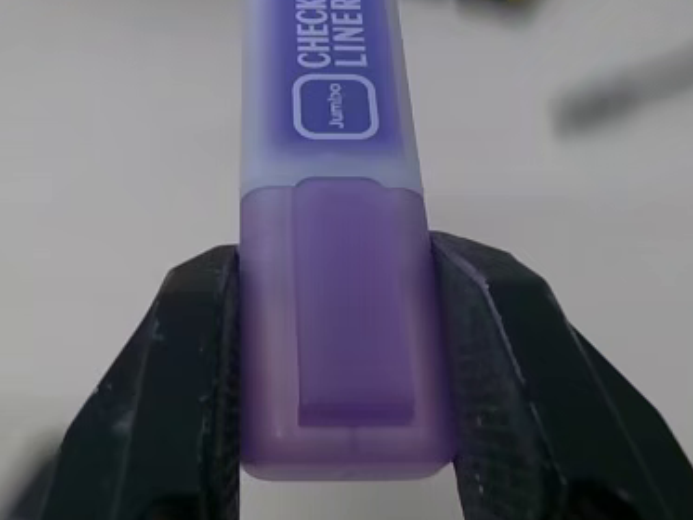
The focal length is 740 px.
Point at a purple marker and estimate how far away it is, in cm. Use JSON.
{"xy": [342, 363], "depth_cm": 8.3}
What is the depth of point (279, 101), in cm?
10.5
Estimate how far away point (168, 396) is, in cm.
6.6
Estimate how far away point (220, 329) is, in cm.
7.5
